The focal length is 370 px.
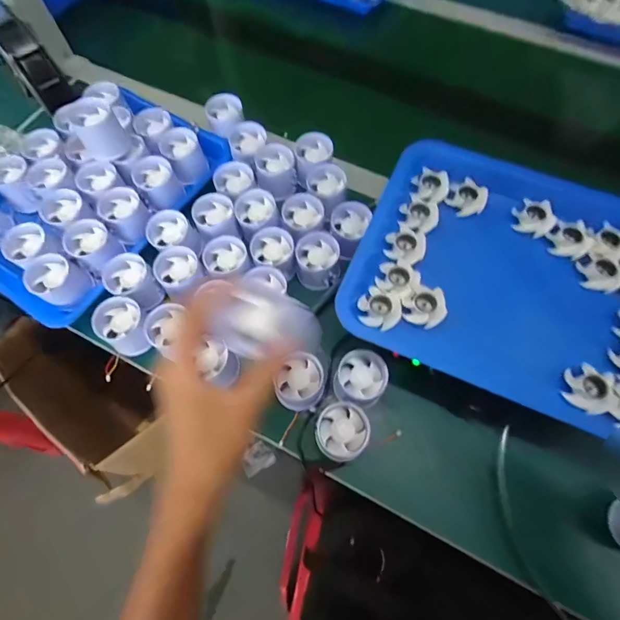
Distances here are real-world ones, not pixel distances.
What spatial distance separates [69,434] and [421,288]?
94.1 centimetres

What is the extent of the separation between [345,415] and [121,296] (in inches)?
11.05

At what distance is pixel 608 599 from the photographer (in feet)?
1.16

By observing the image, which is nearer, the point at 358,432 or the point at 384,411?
the point at 358,432

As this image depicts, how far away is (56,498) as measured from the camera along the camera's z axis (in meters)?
1.79

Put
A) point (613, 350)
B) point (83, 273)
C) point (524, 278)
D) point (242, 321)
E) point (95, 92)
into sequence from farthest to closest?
point (95, 92) > point (83, 273) > point (524, 278) > point (613, 350) > point (242, 321)

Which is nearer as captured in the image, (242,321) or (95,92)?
(242,321)

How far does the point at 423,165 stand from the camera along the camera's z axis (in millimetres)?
439

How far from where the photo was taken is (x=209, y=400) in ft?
0.80

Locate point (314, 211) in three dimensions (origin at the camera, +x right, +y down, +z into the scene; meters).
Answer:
(0.006, -0.127, 0.480)

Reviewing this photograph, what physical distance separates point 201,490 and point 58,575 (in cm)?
211.2

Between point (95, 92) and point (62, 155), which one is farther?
point (95, 92)

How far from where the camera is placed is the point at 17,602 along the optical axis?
156.3 cm

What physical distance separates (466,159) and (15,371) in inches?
37.94

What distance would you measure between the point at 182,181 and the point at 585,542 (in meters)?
0.63

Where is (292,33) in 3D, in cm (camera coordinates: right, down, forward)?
(-3.7, -58.4, 79.0)

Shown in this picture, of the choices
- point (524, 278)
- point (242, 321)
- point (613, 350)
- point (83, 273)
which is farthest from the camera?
point (83, 273)

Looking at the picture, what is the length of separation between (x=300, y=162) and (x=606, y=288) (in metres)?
0.38

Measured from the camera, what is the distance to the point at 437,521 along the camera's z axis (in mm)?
396

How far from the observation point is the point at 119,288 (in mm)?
438

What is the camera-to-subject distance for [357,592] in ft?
1.48

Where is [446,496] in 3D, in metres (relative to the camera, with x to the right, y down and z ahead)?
(0.144, 0.196, 0.394)

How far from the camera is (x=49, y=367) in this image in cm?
90.2
